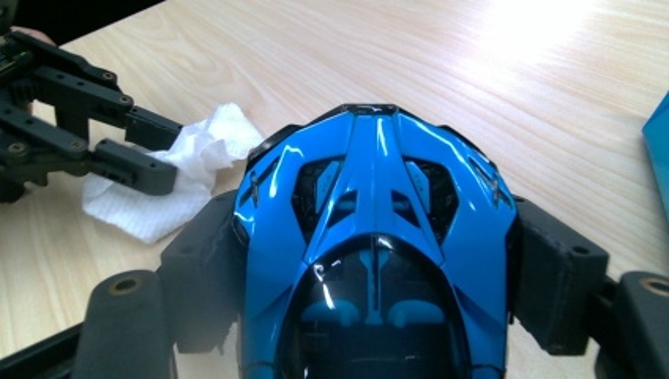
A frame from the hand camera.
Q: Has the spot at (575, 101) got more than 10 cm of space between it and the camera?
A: Yes.
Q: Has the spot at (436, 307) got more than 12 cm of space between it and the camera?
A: No.
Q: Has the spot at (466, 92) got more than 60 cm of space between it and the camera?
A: No.
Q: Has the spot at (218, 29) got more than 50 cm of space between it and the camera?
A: No.
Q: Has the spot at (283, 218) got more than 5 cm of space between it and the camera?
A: Yes.
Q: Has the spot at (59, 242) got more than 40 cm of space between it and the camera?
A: No.
